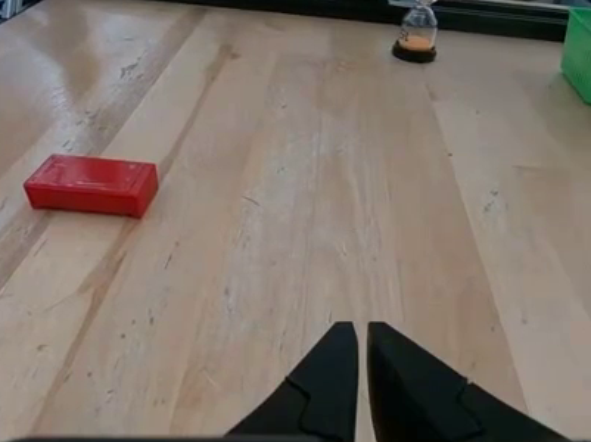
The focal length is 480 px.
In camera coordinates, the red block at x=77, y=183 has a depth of 26 centimetres.
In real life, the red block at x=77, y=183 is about 7 centimetres long.
